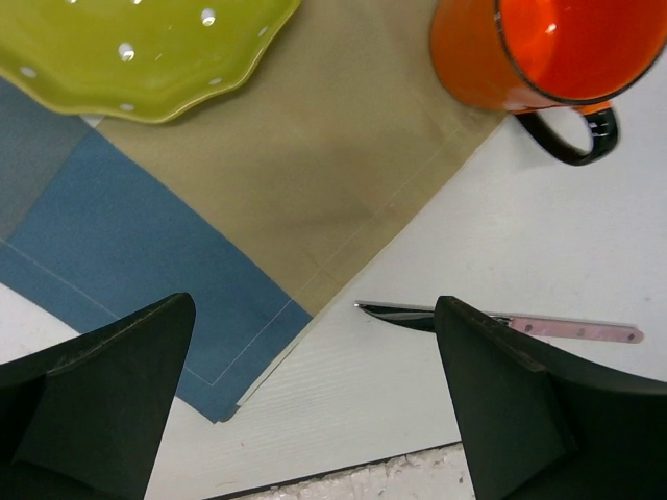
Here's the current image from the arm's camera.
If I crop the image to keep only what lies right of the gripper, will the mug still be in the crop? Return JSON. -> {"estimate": "yes"}
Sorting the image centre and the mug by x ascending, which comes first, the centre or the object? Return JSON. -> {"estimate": "the centre"}
